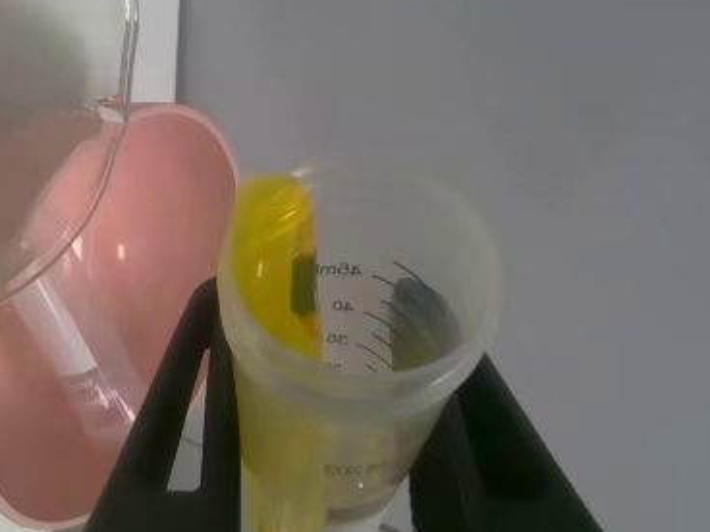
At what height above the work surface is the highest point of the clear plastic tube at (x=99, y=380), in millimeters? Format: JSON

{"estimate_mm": 59}

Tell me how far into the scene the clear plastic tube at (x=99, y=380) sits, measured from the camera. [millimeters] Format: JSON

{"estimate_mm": 251}

